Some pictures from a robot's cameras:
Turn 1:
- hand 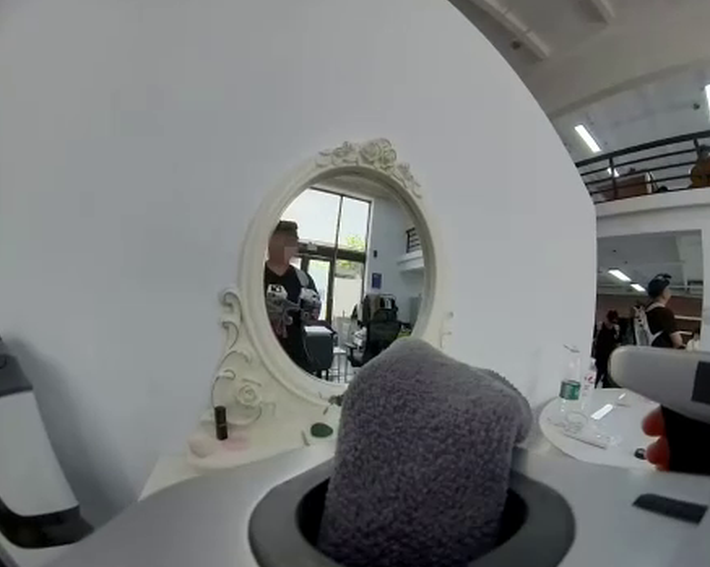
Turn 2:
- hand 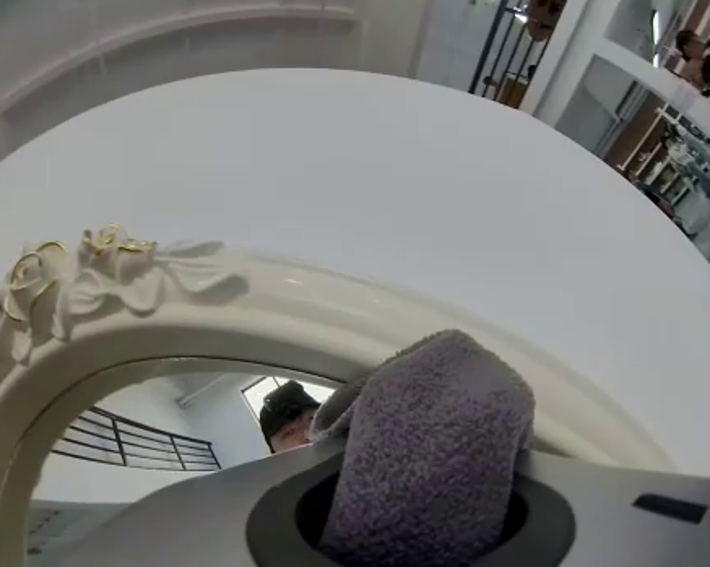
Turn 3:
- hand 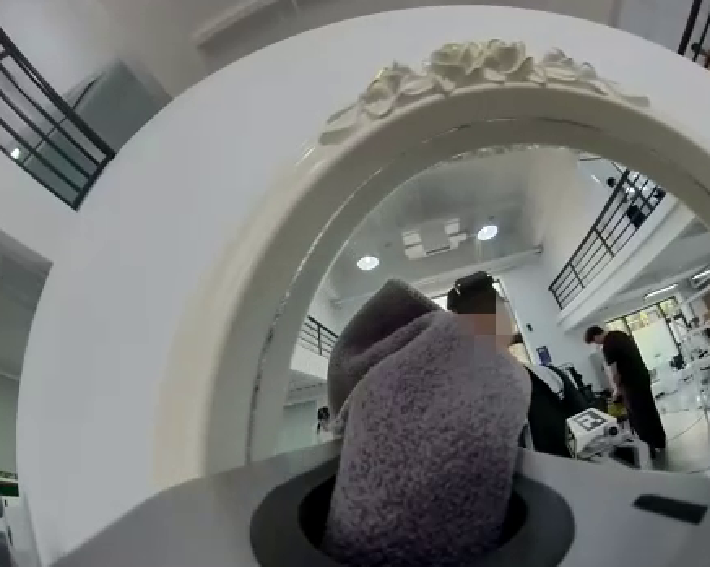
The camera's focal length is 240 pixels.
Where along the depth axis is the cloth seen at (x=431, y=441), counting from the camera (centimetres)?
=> 6.2 cm
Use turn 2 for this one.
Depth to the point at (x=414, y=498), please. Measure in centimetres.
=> 5.4 cm
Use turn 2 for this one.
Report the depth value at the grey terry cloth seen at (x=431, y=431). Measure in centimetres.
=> 6.3 cm
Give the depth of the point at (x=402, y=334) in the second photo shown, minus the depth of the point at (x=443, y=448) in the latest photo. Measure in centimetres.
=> 4.1 cm
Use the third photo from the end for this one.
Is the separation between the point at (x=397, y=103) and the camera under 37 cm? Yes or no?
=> no
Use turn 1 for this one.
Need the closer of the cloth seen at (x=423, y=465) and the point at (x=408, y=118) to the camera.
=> the cloth seen at (x=423, y=465)
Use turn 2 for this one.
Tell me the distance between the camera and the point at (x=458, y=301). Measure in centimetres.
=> 11.2 cm
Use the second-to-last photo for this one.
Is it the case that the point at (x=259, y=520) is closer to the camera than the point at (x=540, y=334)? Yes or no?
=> yes
